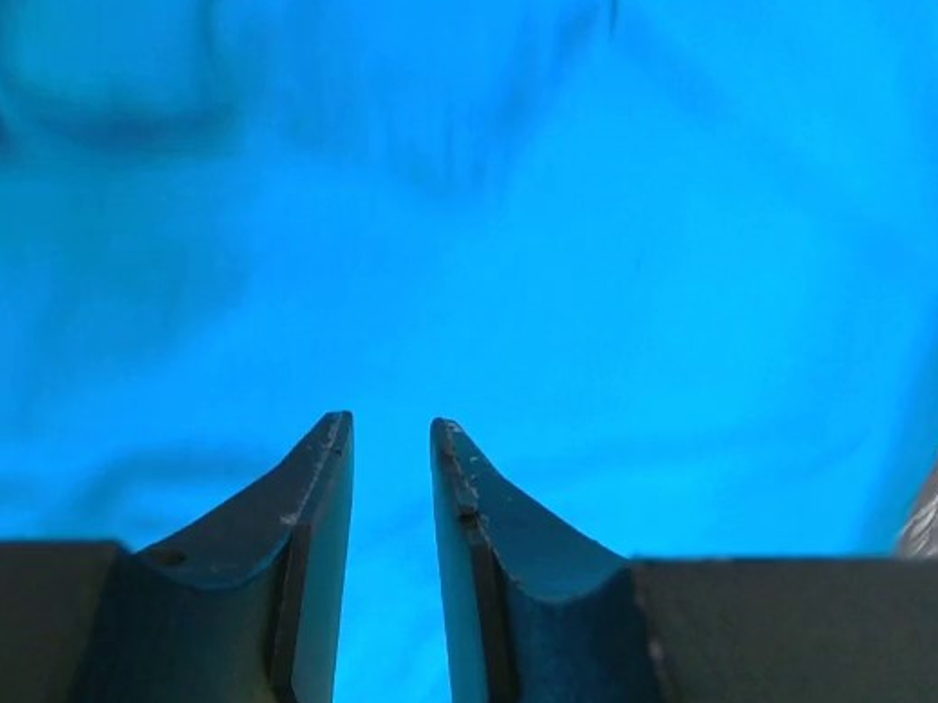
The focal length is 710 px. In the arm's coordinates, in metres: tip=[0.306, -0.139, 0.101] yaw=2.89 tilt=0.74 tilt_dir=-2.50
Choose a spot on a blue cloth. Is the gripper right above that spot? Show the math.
Blue cloth: pixel (604, 188)
Spot straight below the gripper: (252, 327)
Offset right in the image ≈ 0.144 m
Offset up in the image ≈ 0.039 m
Image right, in the arm's axes = (cos(yaw), sin(yaw)) = (cos(2.89), sin(2.89)) = (-0.969, 0.249)
Image up, in the arm's axes = (-sin(yaw), cos(yaw)) = (-0.249, -0.969)
Move = offset right × image right + offset up × image up = 0.144 × (-0.969, 0.249) + 0.039 × (-0.249, -0.969) = (-0.149, -0.002) m
New position = tip + move = (0.306, -0.139) + (-0.149, -0.002) = (0.157, -0.141) m
Distance to move = √((-0.149)² + (-0.002)²) = 0.149 m
Lined up (within 0.02 m)? 0.149 ≥ 0.02, so no
